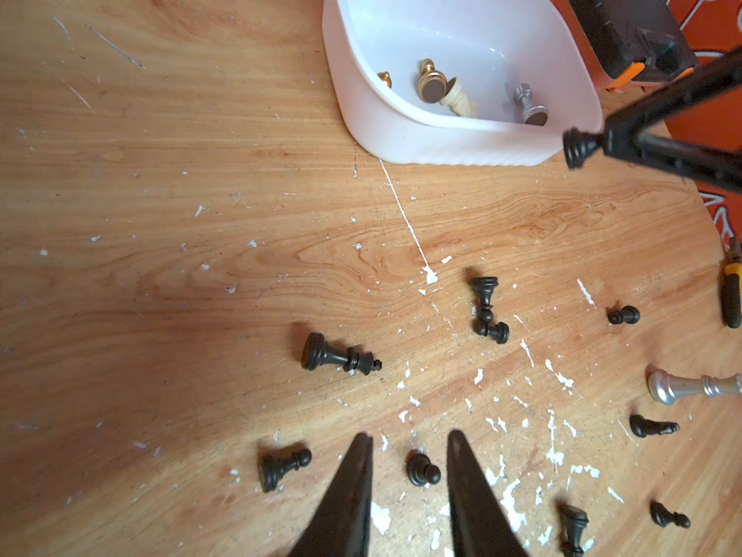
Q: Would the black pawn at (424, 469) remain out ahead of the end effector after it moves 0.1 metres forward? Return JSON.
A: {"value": false}
